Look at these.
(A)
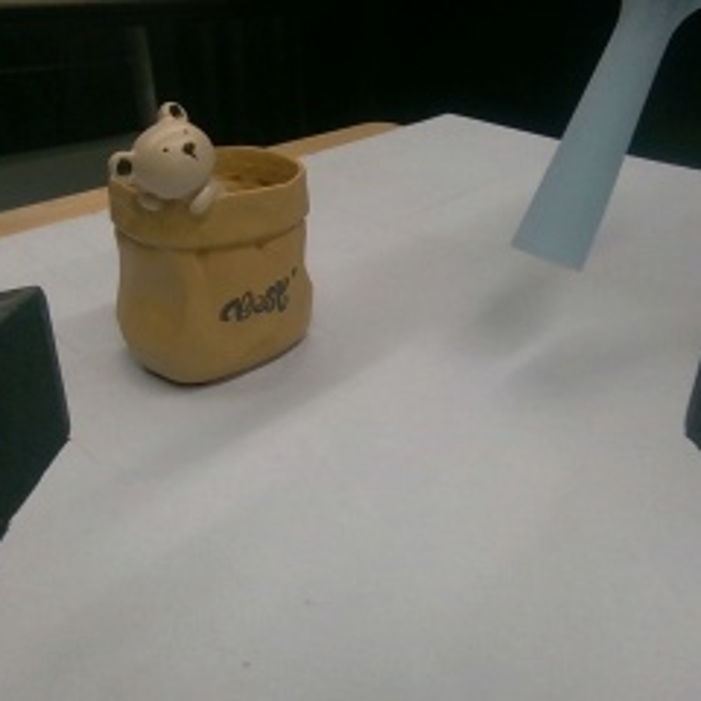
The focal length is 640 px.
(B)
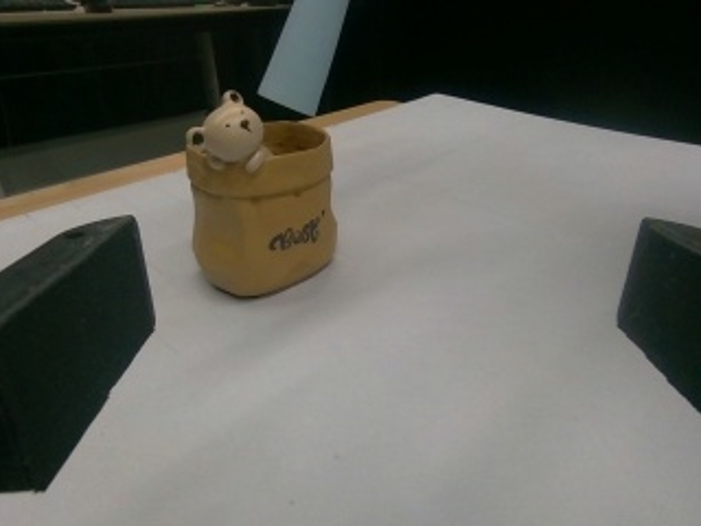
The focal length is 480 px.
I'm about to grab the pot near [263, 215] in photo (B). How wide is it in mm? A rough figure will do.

71 millimeters.

